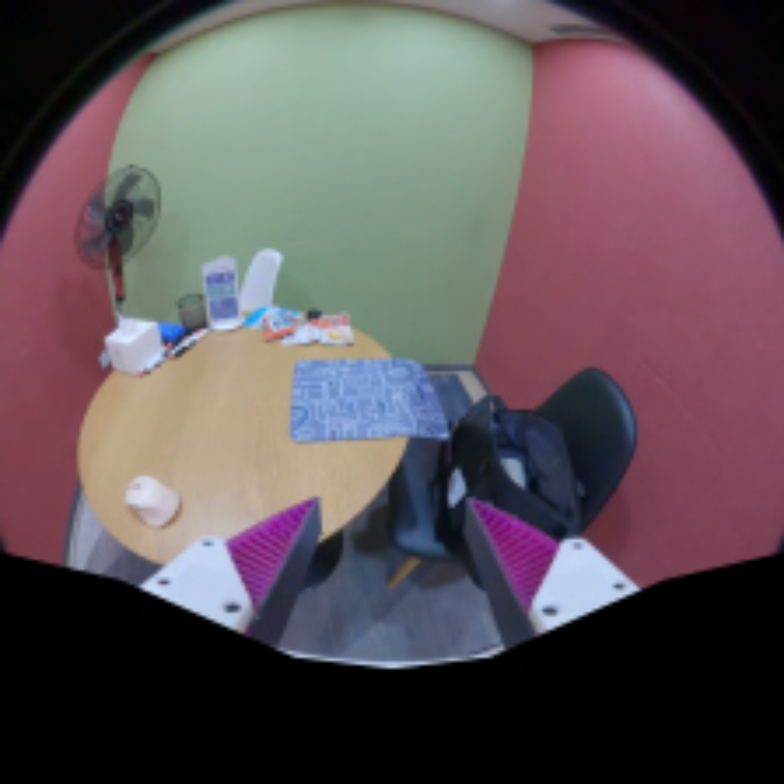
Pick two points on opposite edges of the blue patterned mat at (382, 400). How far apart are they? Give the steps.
True span ≈ 29.9 cm
Edges: (292, 400), (439, 400)
Span in the image = 439 - 292 = 147 px
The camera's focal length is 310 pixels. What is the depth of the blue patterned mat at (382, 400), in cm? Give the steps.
Distance from the camera = focal length · true span / span in the image = 310 · 29.9 / 147 = 63.1 cm
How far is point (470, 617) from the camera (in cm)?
86.3
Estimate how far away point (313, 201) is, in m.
1.243
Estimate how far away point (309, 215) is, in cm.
128.4
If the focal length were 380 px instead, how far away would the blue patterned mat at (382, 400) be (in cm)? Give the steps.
Distance from the camera = focal length · true span / span in the image = 380 · 29.9 / 147 = 77.3 cm
